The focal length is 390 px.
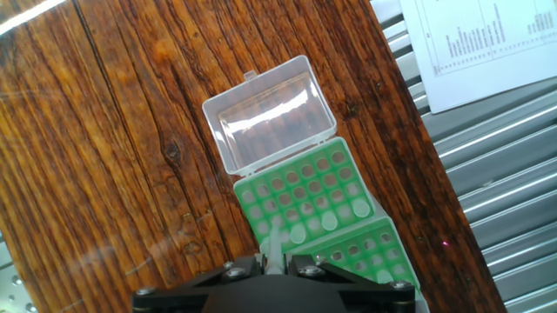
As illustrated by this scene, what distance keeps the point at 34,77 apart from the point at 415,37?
1.692ft

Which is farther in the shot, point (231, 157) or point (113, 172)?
point (113, 172)

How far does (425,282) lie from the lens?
1.742 ft

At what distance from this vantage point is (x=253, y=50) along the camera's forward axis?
1.696 feet

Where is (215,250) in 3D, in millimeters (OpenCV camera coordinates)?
(-92, 138, 553)

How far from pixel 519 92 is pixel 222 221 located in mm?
420

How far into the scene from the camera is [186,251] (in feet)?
1.829

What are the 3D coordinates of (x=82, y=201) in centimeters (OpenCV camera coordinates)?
(-28.3, 6.9, 56.3)

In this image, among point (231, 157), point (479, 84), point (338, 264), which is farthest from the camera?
point (479, 84)

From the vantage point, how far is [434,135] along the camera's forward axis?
50.9 centimetres

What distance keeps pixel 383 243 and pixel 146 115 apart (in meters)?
0.353

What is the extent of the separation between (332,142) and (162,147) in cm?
26.6

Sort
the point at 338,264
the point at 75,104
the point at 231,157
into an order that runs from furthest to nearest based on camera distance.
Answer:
the point at 75,104 → the point at 231,157 → the point at 338,264

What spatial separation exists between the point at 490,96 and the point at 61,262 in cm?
63.3

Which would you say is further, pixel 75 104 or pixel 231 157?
pixel 75 104

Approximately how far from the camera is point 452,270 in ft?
1.726

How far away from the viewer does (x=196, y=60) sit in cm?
52.5

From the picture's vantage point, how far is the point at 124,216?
1.837 feet

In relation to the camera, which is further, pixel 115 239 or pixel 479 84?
pixel 115 239

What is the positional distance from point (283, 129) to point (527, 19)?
32.9 cm

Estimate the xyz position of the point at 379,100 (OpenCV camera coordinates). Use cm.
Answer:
(12.8, -6.8, 51.0)

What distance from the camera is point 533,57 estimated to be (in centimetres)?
48.7

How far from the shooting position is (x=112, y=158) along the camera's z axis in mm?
552
